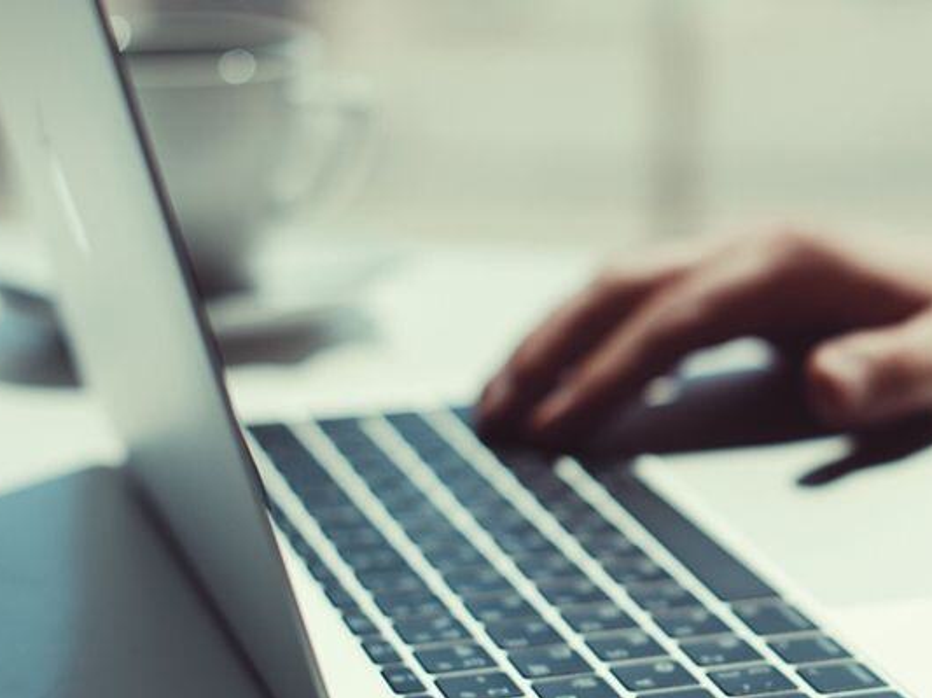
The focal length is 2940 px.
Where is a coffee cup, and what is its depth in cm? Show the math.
Position in the image: (238, 128)
Edges: (203, 13), (249, 284)
Size in pixels = √((249 − 203)² + (284 − 13)²) = 275 px
True size ≈ 9.4 cm
Depth = focal length × true size ÷ size in pixels = 2940 × 9.4 ÷ 275 = 100.5 cm
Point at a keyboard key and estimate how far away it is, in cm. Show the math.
Position in the image: (684, 539)
Edges: (590, 466), (770, 595)
Size in pixels = √((770 − 590)² + (595 − 466)²) = 221 px
True size ≈ 5.9 cm
Depth = focal length × true size ÷ size in pixels = 2940 × 5.9 ÷ 221 = 78.5 cm
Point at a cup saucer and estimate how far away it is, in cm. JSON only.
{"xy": [228, 315], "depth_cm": 98.8}
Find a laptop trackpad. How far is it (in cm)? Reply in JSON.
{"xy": [890, 522], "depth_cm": 80.2}
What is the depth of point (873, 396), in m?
0.874
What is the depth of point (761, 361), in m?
0.967
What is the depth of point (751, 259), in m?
0.929
